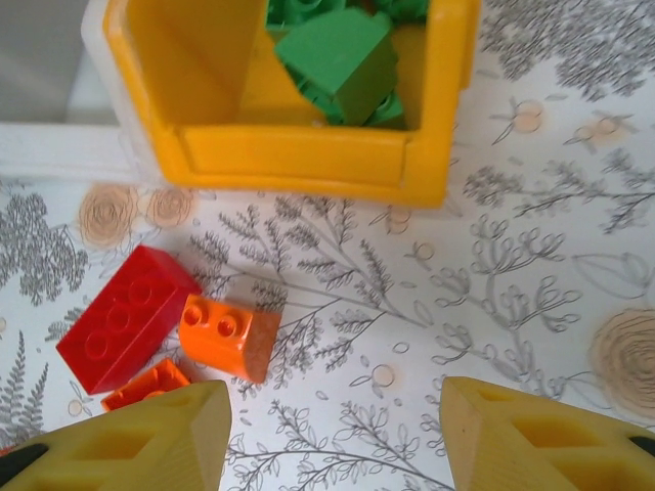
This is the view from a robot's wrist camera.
What lateral offset do the fingertips have to make up to be aligned with the green brick at <340, 58> in millimeters?
3 right
Is the orange lego at <228, 338> inside 30 millimetres of the manipulator's finger tips? Reply YES or NO.
NO.
In the direction the gripper is pointing, how far off is the green brick at <340, 58> in millimeters?
78
tell me up or down in the wrist image to point at the yellow container at <165, 38>
up
On which side, left or right, of the fingers is the yellow container at <165, 38>?
left
